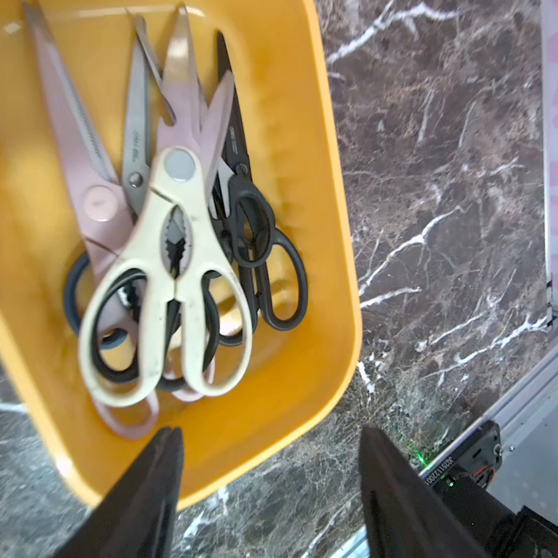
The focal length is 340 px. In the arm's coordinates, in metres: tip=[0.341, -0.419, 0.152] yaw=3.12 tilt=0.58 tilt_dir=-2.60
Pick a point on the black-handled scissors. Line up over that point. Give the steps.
Black-handled scissors: at (242, 210)
Spot straight below the gripper: (185, 329)
Gap right in the picture ≈ 0.044 m
Gap up in the picture ≈ 0.054 m
Picture right, in the arm's axes = (cos(yaw), sin(yaw)) = (cos(3.12), sin(3.12)) = (-1.000, 0.022)
Picture up, in the arm's axes = (-sin(yaw), cos(yaw)) = (-0.022, -1.000)
Move = gap right * picture right + gap up * picture up = 0.044 * (-1.000, 0.022) + 0.054 * (-0.022, -1.000) = (-0.045, -0.053) m
New position = tip + move = (0.341, -0.419) + (-0.045, -0.053) = (0.296, -0.472) m
Distance to move = sqrt((-0.045)^2 + (-0.053)^2) = 0.070 m
Already lined up (within 0.02 m)? 0.070 >= 0.02, so no
